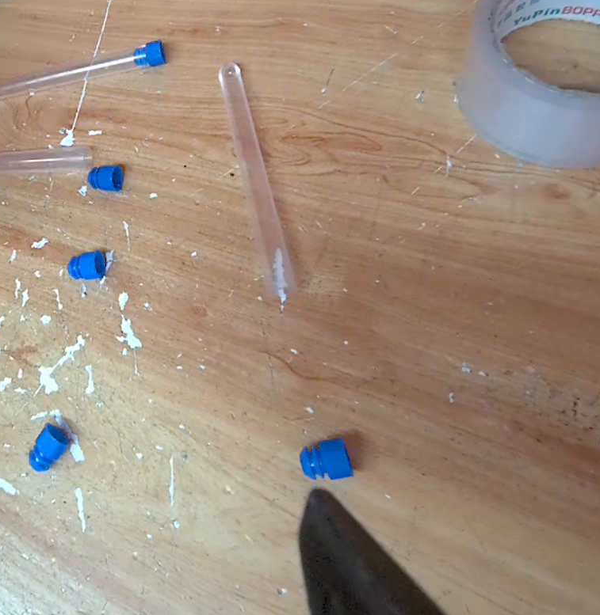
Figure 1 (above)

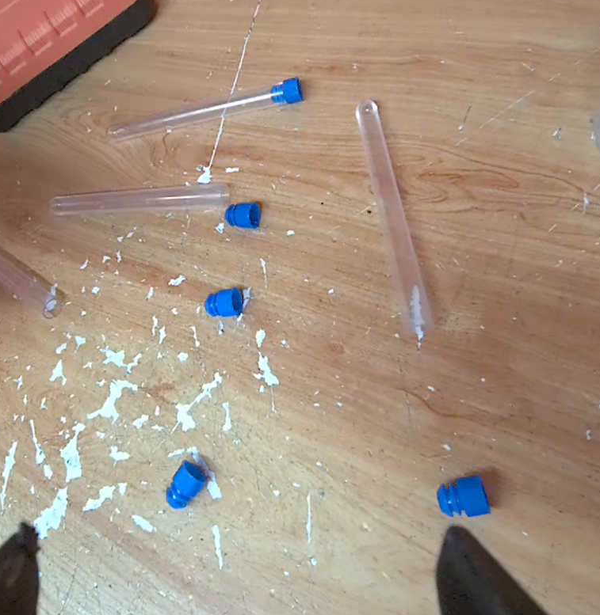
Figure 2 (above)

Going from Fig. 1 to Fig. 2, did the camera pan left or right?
left
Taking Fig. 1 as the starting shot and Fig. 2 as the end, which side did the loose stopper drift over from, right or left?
left
